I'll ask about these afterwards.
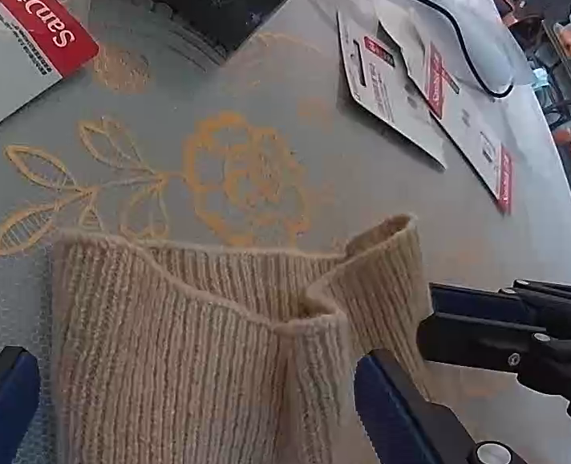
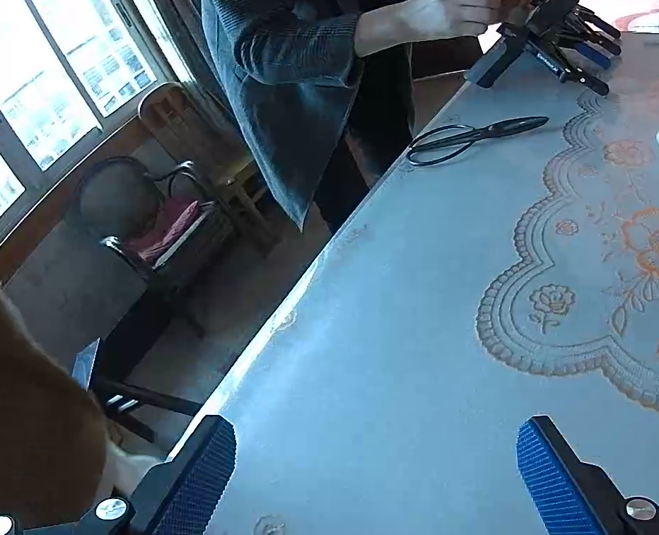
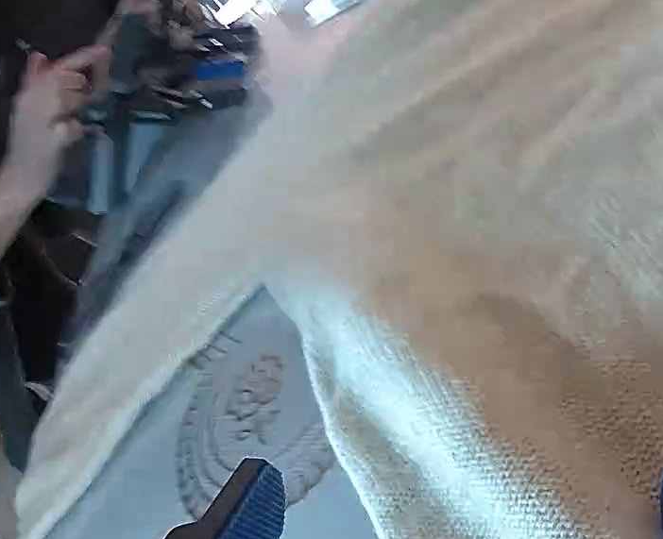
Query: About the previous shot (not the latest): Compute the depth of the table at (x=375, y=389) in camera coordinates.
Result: about 315 mm
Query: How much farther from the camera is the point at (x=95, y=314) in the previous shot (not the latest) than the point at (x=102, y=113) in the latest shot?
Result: 1427 mm
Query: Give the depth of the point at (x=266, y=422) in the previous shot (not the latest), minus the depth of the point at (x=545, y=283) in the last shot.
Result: 178 mm
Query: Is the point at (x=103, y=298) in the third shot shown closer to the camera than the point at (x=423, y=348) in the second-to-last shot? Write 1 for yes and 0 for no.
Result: 0
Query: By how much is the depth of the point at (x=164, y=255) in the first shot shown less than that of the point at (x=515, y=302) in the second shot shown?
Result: 163 mm
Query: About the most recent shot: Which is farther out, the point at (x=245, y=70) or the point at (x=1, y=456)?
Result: the point at (x=245, y=70)
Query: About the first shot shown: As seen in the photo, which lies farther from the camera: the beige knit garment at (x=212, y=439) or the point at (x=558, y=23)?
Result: the point at (x=558, y=23)
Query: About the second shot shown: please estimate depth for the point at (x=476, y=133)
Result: about 514 mm
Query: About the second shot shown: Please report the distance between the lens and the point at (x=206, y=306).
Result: about 2067 mm
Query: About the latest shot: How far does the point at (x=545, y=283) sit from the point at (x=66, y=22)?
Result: about 950 mm
